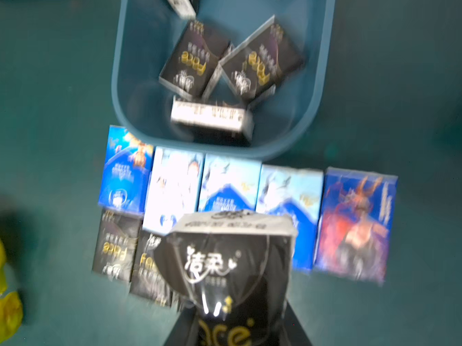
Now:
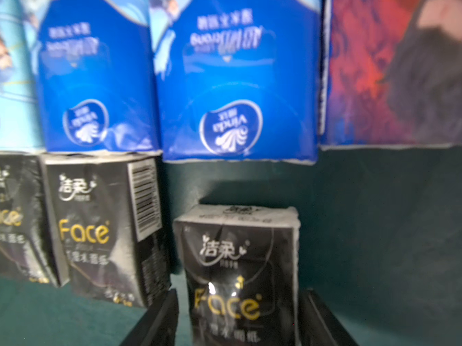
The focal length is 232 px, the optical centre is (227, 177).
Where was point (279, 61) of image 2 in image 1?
[302, 236]
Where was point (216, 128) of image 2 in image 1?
hidden
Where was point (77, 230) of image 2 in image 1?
hidden
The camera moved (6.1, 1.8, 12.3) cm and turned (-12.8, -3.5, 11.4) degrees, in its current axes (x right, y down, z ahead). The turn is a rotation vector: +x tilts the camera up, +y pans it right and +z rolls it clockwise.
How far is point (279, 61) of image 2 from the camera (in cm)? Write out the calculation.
Same point in image 1: (302, 236)
Lens distortion: small, but non-square pixels can throw off triangulation
Depth by eye ≈ 6.4 cm
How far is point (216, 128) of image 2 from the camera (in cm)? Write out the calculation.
Same point in image 1: hidden, so can't triangulate
Depth by eye ≈ 7.1 cm
